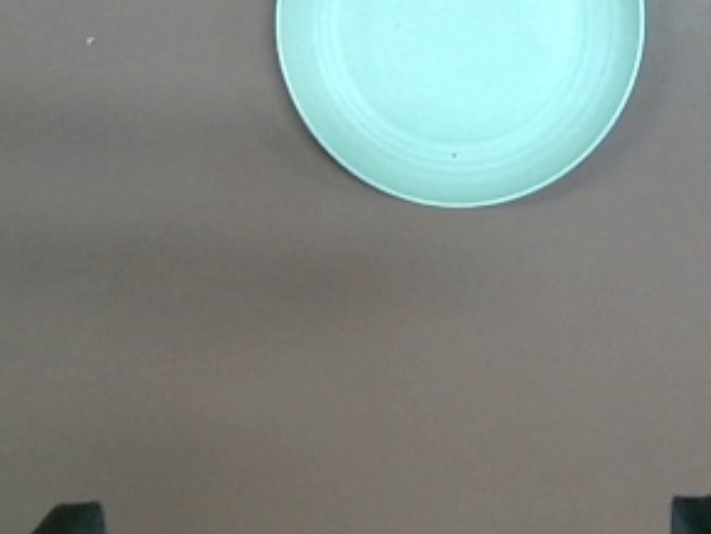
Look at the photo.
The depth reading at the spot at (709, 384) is 63 centimeters.
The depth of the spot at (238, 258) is 65 centimeters.
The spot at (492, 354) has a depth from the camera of 64 centimeters.
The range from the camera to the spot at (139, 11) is 61 centimeters.
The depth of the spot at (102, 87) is 63 centimeters.
